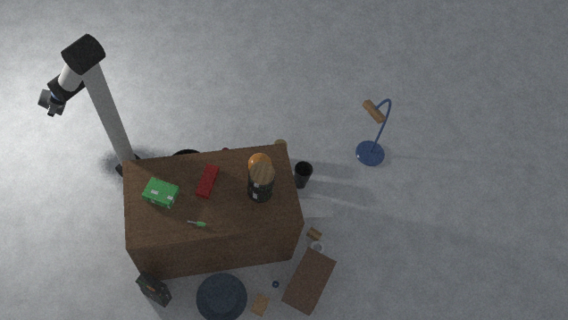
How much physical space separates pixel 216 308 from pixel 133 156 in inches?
22.35

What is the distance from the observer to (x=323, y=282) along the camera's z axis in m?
1.453

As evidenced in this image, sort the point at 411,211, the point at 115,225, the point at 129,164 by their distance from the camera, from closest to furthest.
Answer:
the point at 129,164 → the point at 115,225 → the point at 411,211

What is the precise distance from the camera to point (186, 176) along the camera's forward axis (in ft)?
4.449

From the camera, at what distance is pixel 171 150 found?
176.8 cm

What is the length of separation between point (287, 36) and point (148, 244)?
1.300 meters

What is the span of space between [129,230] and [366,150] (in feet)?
3.301

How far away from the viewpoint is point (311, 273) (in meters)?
1.464

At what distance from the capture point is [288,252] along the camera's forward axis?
4.942 feet

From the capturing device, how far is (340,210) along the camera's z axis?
1709mm

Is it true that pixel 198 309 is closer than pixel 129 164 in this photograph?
No

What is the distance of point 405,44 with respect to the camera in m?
2.217

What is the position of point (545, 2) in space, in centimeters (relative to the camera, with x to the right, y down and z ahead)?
(141.2, -84.9, 249.8)

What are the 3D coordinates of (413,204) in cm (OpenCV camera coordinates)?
(50.5, 17.5, 175.7)

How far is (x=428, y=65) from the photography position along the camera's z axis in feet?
7.081

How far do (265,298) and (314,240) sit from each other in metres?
0.292

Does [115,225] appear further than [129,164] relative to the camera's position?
Yes
